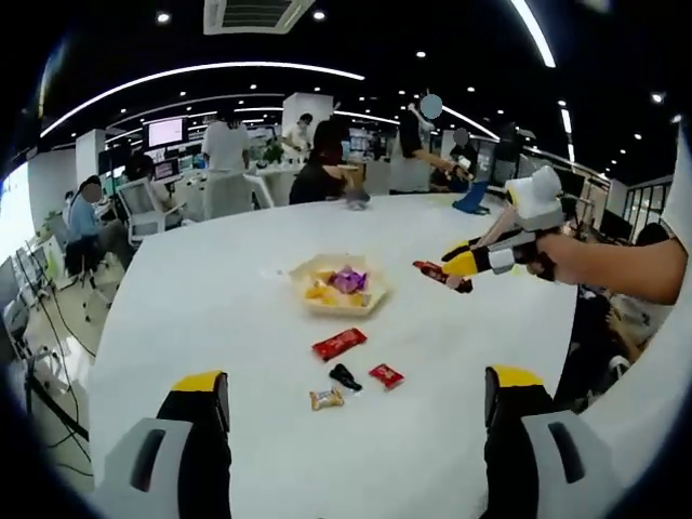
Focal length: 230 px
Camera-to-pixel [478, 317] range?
The distance from the camera to pixel [478, 317] is 40.5 centimeters.
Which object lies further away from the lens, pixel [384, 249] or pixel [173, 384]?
Comparing how far pixel [384, 249] and pixel [173, 384] are from the camera, the farther is pixel [384, 249].
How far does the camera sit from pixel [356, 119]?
Relative to the camera, pixel [356, 119] sits at a depth of 419.1 centimeters.
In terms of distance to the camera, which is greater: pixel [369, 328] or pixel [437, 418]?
Depth comparison of pixel [369, 328] and pixel [437, 418]: the farther is pixel [369, 328].
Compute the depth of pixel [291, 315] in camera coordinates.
Seen from the camera, pixel [291, 315] lies at a depth of 36.7 centimeters.
